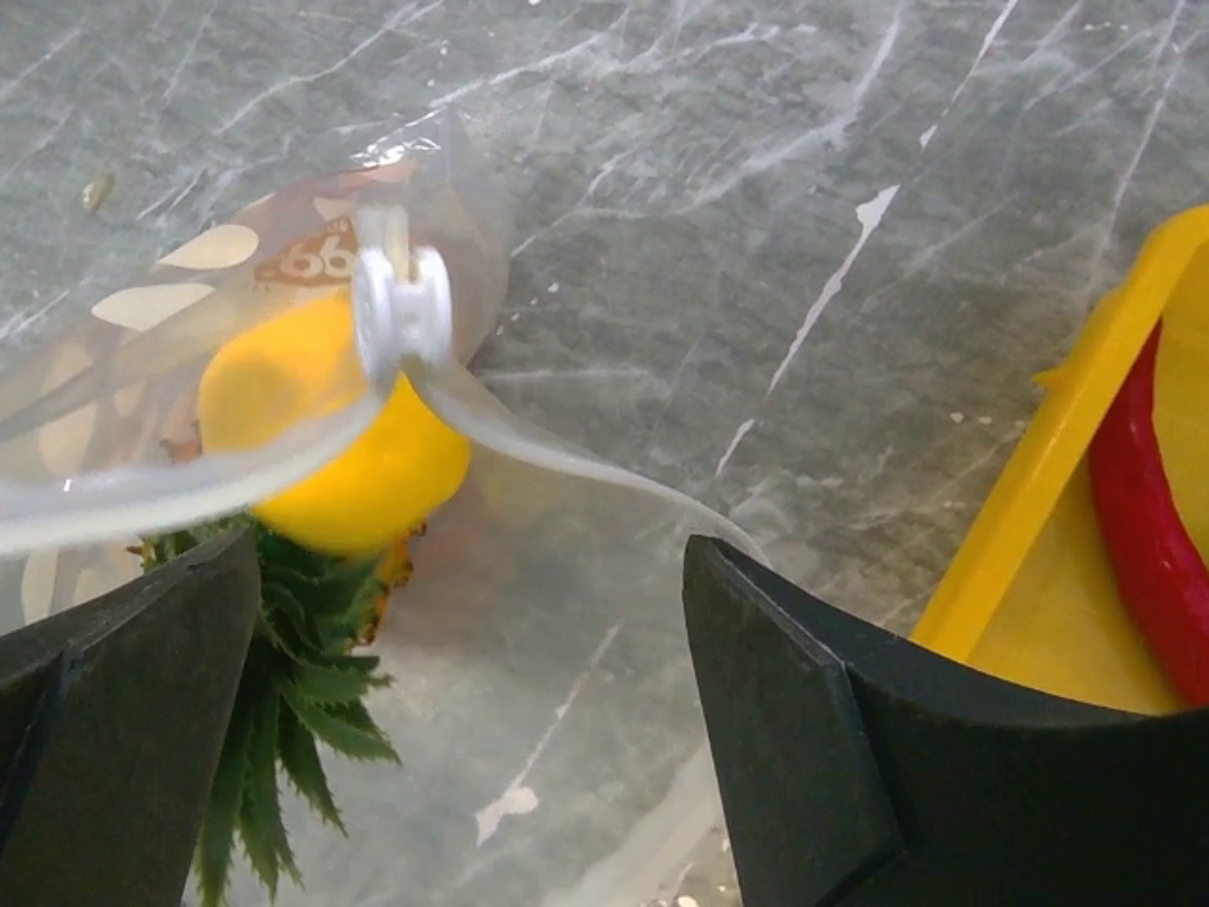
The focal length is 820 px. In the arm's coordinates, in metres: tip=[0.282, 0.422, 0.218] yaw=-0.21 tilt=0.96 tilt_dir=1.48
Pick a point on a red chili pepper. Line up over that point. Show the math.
Red chili pepper: at (1172, 567)
Where the gripper would land: (579, 532)
Gap right in the image ≈ 0.212 m
Gap up in the image ≈ -0.013 m
Image right, in the arm's axes = (cos(yaw), sin(yaw)) = (cos(-0.21), sin(-0.21)) = (0.978, -0.208)
Image up, in the arm's axes = (-sin(yaw), cos(yaw)) = (0.208, 0.978)
Move = gap right × image right + gap up × image up = 0.212 × (0.978, -0.208) + (-0.013) × (0.208, 0.978) = (0.205, -0.057) m
Target = tip + move = (0.282, 0.422) + (0.205, -0.057) = (0.487, 0.365) m
Distance to move = √(0.205² + (-0.057)²) = 0.213 m
Already lined up (within 0.02 m)? 0.213 ≥ 0.02, so no
